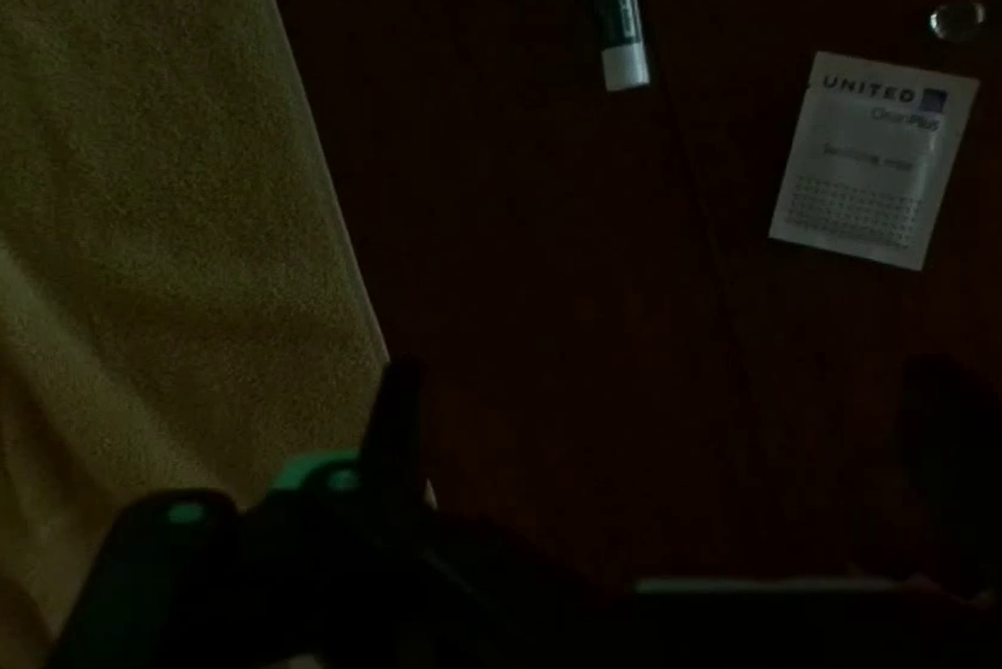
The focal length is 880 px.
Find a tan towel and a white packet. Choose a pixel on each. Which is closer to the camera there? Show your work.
Tan towel: pixel (49, 327), depth ≈ 47.6 cm
White packet: pixel (885, 112), depth ≈ 36.6 cm
Comparison: 36.6 < 47.6
Closer to the camera: white packet
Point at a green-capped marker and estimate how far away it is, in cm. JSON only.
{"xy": [623, 50], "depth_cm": 37.8}
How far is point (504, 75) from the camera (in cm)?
41.0
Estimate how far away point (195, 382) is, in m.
0.47
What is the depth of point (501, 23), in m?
0.41
